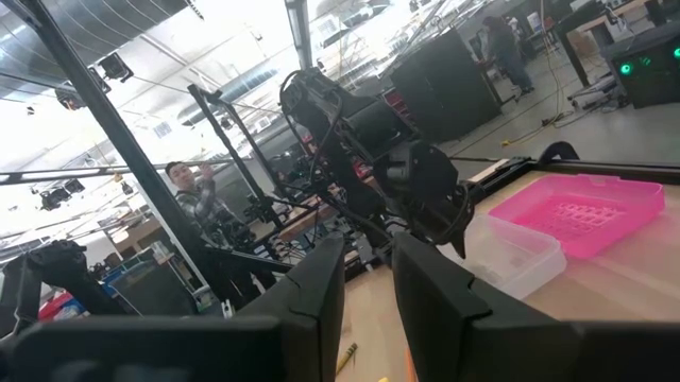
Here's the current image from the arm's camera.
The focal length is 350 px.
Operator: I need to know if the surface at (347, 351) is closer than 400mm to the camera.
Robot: No.
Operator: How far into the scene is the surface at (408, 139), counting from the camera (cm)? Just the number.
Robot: 45.2
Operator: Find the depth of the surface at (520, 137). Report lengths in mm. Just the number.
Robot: 3853
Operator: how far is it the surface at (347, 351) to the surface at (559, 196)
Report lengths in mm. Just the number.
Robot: 427
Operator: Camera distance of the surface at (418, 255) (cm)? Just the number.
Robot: 8.6
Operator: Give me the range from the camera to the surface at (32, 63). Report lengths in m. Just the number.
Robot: 2.226
